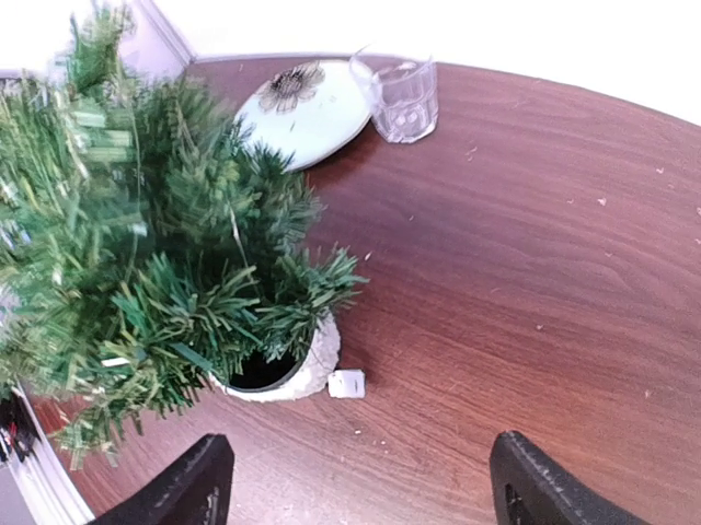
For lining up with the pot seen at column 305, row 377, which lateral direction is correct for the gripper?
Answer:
left
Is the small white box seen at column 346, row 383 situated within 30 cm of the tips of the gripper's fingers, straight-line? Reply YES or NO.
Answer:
YES
